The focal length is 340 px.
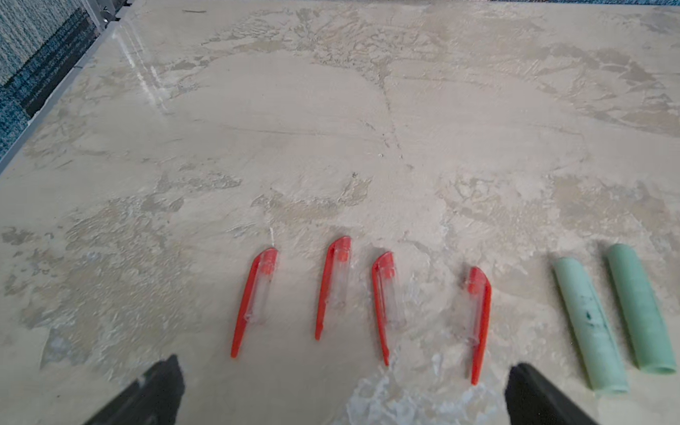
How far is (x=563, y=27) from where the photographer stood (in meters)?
0.313

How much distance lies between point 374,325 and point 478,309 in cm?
5.3

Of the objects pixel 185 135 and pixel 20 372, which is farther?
pixel 185 135

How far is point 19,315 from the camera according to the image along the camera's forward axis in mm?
175

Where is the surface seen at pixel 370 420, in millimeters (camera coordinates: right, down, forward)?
(13, 83, 151)

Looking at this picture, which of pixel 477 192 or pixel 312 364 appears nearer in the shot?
pixel 312 364

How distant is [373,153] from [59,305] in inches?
7.58

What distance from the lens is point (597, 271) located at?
185mm

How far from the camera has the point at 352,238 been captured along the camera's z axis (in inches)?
7.77

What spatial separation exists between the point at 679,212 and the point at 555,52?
160 millimetres

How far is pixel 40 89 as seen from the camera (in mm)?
326

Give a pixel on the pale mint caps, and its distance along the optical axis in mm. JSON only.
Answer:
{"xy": [588, 323], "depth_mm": 160}

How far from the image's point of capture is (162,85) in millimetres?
272

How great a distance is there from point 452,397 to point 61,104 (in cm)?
32.3

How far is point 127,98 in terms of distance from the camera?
263 millimetres

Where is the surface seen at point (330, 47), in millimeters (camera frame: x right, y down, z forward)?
(-9, -140, 298)

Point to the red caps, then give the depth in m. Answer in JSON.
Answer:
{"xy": [332, 286], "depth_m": 0.177}

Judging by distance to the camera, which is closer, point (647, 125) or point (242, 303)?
point (242, 303)

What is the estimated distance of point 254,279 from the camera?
0.178 m
